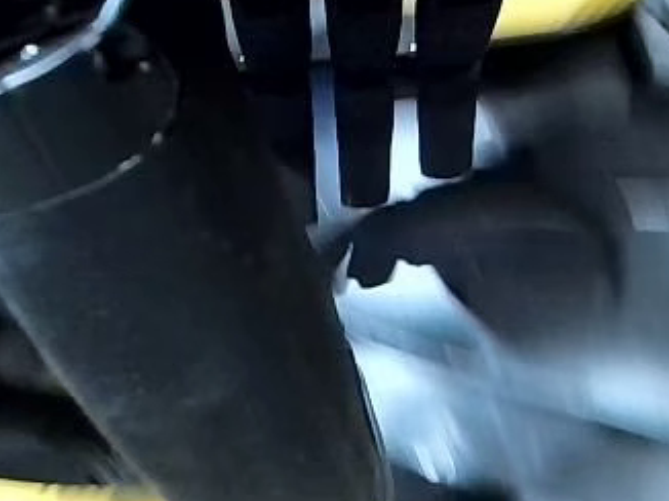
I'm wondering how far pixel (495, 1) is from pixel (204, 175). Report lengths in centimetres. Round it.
6 centimetres
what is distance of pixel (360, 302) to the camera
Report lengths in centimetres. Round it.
19 centimetres
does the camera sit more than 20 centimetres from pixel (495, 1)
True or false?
false
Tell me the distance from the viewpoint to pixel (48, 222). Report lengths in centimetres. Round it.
6 centimetres
